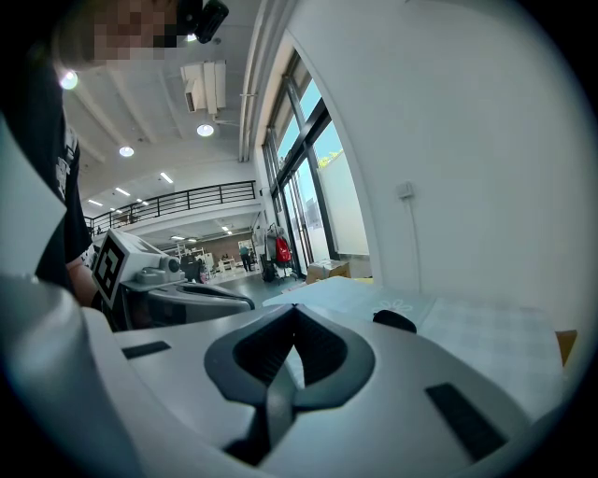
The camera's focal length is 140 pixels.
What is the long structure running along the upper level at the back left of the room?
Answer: It is a dark railing along a raised balcony.
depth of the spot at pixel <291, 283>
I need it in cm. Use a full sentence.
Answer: The spot at pixel <291, 283> lies at roughly 338 cm from the camera.
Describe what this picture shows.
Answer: A fisheye view over a gripper's dark jaws shows a table with a pale cloth beside a white wall, a person on the left holding a device, and a large bright room with tall windows behind.
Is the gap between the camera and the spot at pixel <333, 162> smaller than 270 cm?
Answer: Yes.
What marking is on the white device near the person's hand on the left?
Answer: It has a black and white square marker, like a printed fiducial tag.
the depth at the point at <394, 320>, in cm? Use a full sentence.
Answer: The point at <394, 320> has a depth from the camera of 36 cm.
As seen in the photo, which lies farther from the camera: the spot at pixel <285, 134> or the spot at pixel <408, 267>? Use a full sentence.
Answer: Between the spot at pixel <285, 134> and the spot at pixel <408, 267>, the greater distance from the camera belongs to the spot at pixel <285, 134>.
